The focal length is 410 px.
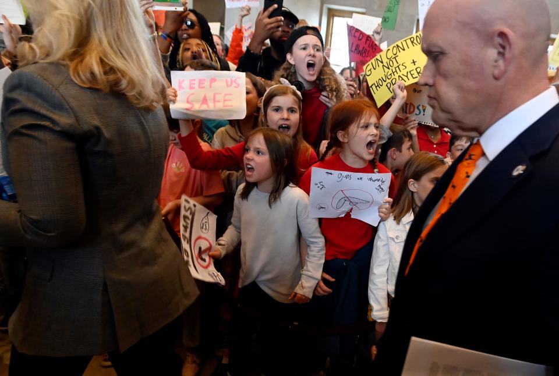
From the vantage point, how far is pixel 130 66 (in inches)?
44.7

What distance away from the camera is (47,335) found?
3.84ft

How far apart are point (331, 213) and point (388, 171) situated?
0.40 m

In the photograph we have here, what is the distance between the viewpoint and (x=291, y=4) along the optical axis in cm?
880

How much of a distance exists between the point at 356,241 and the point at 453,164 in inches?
41.7

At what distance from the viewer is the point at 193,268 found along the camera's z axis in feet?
5.10

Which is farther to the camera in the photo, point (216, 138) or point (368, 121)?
point (216, 138)

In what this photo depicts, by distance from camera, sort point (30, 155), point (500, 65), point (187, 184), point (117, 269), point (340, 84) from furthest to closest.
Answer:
1. point (340, 84)
2. point (187, 184)
3. point (117, 269)
4. point (30, 155)
5. point (500, 65)

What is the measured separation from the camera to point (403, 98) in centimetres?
250

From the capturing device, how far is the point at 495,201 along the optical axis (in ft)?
2.45

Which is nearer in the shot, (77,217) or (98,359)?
(77,217)

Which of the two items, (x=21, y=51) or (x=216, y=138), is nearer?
(x=21, y=51)

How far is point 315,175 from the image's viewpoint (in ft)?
6.03

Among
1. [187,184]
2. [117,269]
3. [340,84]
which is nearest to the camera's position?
[117,269]

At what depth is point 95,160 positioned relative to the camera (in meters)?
1.09

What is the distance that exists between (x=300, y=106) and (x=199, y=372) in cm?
161

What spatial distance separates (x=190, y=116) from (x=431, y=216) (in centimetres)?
132

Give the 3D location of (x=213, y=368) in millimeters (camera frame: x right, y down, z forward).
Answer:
(-372, 1026, 2338)

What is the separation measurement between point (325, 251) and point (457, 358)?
4.16 feet

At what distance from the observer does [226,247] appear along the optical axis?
2043mm

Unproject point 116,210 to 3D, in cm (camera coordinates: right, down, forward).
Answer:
(-47, 7, 118)

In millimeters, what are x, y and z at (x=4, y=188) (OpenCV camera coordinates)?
(-787, 3, 1181)

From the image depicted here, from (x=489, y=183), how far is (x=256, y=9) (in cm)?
838
